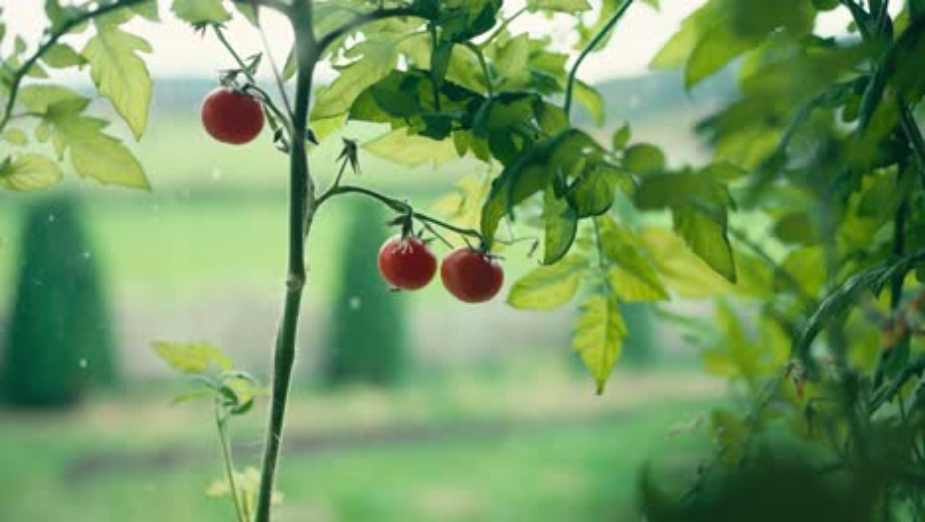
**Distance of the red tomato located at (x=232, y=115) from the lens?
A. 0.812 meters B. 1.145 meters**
A. 0.812 meters

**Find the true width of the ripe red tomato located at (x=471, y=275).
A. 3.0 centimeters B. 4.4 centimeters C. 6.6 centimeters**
A. 3.0 centimeters

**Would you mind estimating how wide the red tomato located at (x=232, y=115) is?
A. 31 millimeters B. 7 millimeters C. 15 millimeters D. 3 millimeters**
A. 31 millimeters

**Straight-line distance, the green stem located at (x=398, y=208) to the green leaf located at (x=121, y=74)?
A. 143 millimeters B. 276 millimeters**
A. 143 millimeters

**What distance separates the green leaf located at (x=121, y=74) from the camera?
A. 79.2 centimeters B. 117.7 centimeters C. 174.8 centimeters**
A. 79.2 centimeters

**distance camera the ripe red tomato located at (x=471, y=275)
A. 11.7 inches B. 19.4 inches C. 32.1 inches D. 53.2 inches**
C. 32.1 inches

